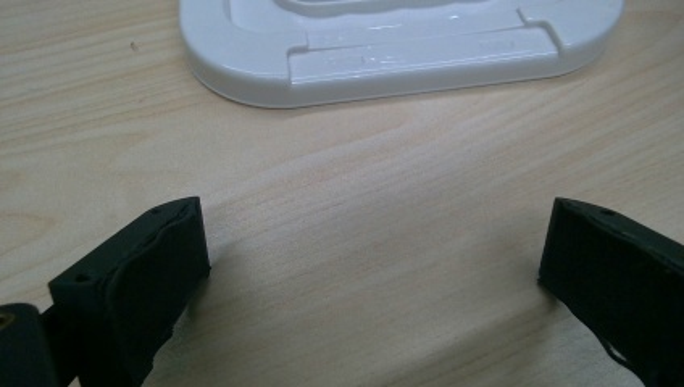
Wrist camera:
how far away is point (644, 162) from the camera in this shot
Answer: 11.3 cm
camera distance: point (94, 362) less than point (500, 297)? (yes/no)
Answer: yes
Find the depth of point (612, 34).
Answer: 12.4 cm
